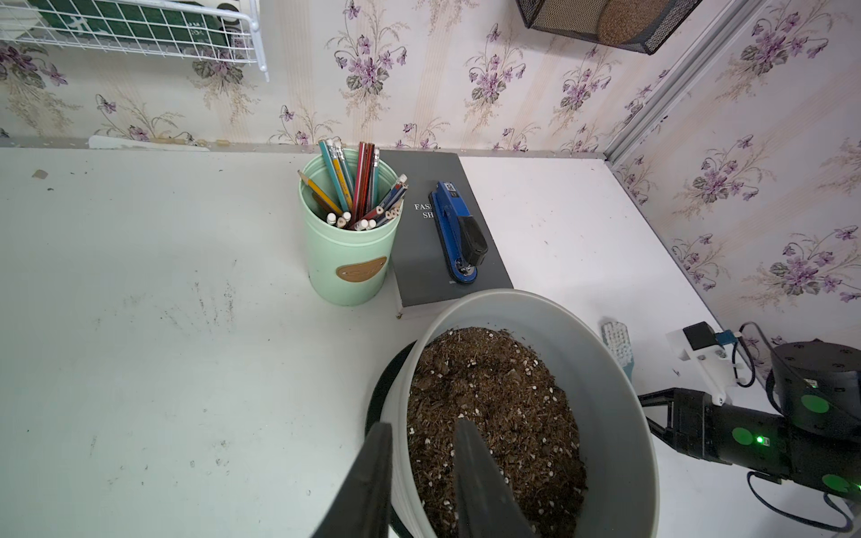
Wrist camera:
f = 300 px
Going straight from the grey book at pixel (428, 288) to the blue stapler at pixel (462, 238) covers 76 mm.
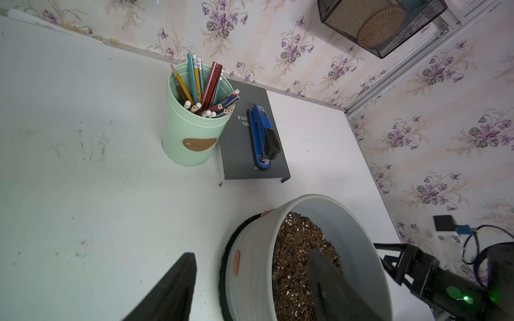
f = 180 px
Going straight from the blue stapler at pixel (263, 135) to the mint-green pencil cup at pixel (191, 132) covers 171 mm.
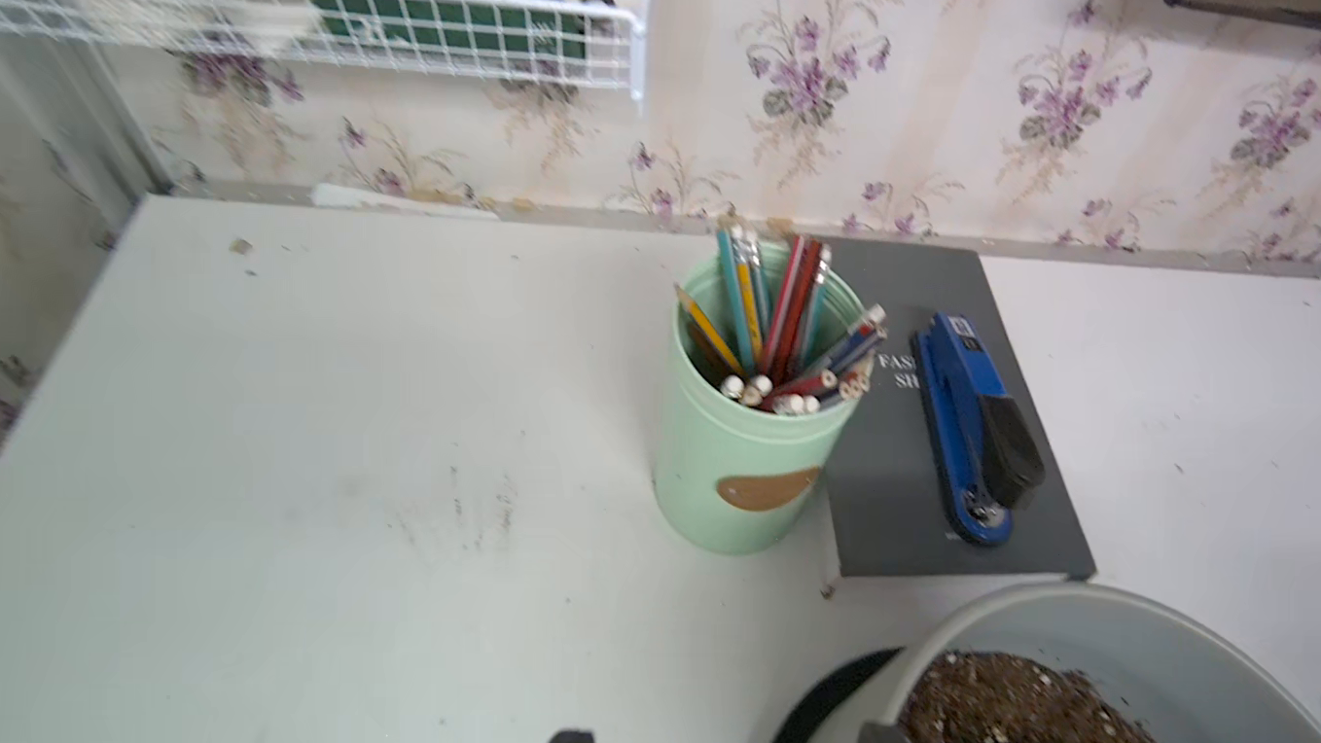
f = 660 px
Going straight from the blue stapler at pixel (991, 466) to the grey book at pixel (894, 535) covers 69 mm.
